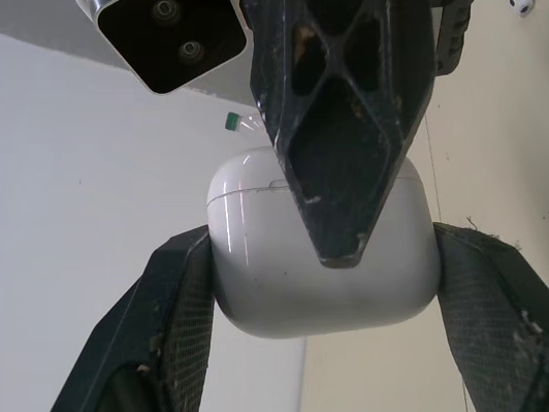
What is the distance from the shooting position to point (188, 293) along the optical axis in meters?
0.075

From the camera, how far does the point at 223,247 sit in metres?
0.089

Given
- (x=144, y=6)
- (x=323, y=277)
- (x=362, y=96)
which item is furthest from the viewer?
(x=144, y=6)

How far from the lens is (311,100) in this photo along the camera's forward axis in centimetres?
6.0

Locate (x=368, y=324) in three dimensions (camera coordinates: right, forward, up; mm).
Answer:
(21, 89, -26)

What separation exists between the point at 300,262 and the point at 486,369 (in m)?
0.039

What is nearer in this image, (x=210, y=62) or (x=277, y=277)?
(x=277, y=277)

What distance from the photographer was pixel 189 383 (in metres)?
0.072

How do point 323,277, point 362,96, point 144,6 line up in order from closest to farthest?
point 362,96, point 323,277, point 144,6

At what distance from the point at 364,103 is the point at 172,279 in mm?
44

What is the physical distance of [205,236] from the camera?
9.2 centimetres

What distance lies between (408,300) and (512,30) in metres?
0.318

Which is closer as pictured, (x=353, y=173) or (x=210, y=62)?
(x=353, y=173)

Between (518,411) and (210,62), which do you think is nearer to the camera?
(518,411)

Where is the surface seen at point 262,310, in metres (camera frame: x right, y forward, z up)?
(-0.002, 0.084, -0.021)

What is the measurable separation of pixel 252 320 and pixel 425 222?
0.145 ft

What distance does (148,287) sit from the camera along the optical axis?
0.071 meters

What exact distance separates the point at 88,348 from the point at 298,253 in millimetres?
42

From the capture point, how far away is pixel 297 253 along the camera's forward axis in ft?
0.281

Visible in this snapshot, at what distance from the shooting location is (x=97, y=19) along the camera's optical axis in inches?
4.62

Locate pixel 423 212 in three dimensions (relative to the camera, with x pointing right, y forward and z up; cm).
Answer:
(3.4, 9.1, -0.1)

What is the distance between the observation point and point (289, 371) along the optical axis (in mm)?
649

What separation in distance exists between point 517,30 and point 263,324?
0.333 m
